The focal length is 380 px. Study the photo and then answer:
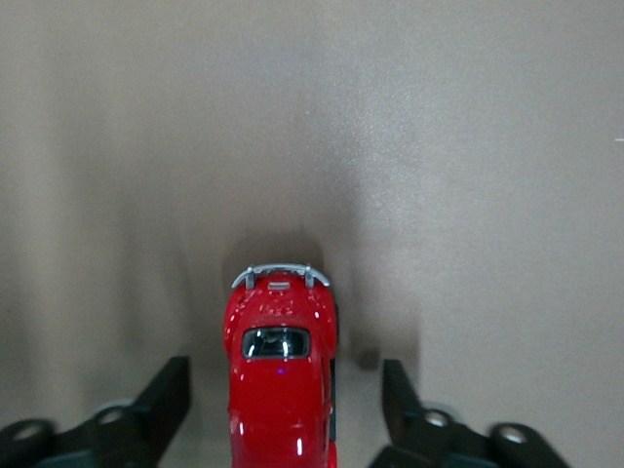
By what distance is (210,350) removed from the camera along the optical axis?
0.167 metres

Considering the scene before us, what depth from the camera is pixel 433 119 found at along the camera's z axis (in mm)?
155

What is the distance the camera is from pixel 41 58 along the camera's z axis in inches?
5.98

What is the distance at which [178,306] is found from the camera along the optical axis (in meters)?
0.164

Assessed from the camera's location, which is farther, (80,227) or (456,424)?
(80,227)

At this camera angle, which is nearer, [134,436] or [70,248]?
[134,436]

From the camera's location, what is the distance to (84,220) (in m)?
0.160

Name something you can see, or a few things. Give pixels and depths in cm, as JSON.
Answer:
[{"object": "glossy red beetle toy", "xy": [280, 385], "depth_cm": 12.3}]

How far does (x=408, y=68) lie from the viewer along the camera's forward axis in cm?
15.3

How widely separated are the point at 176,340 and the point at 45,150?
9.7 centimetres

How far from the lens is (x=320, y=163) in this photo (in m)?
0.157

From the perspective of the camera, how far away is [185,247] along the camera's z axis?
0.529ft

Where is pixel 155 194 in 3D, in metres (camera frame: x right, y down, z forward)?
(-0.067, -0.017, 0.158)

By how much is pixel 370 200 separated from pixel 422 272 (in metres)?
0.039

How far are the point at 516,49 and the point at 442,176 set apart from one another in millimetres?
59

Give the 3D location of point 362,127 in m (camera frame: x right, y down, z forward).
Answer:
(0.020, -0.045, 0.156)

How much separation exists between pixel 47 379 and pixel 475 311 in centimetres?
19.3
